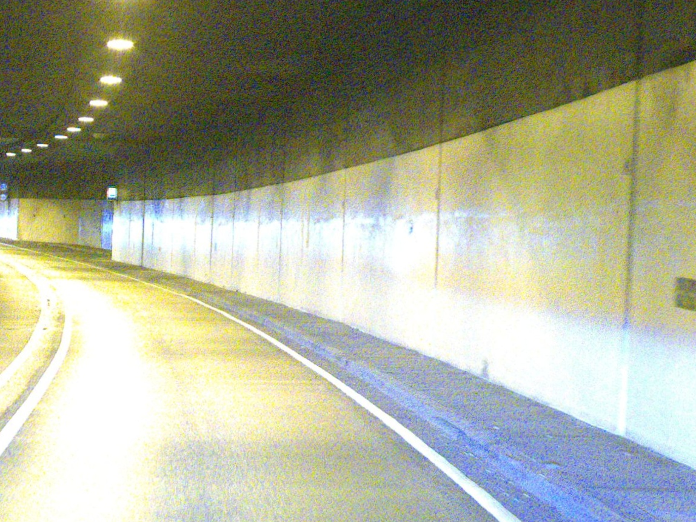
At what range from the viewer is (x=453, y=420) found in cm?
1745

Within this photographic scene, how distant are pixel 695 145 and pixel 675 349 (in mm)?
1452

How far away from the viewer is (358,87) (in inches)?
1440

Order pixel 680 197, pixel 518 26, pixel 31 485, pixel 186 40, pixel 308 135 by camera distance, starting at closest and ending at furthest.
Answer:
pixel 31 485 < pixel 680 197 < pixel 518 26 < pixel 186 40 < pixel 308 135

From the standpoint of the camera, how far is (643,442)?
1527 centimetres

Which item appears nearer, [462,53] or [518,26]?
[518,26]

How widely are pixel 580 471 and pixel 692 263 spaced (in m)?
1.78

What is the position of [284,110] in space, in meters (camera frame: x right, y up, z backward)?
(-1.51, 3.54, -49.31)

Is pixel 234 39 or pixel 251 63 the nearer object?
pixel 234 39

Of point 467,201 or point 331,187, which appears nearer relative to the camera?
point 467,201

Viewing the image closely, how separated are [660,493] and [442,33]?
1594 cm

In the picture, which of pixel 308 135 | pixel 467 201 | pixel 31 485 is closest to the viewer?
pixel 31 485

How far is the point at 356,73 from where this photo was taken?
1443 inches

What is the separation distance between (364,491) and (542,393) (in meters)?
6.69

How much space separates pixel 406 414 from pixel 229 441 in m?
3.06

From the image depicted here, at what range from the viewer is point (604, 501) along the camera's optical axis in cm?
1174

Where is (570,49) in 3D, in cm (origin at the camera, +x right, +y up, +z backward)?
(199, 188, -1874)

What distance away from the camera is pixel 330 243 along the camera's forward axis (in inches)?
1578

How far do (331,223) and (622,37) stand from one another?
23.7 m

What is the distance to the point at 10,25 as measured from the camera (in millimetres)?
33278

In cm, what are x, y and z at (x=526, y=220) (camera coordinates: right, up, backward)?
(177, 40, -2071)

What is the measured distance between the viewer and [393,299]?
31.3 m

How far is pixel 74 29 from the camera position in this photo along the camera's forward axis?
3362 centimetres
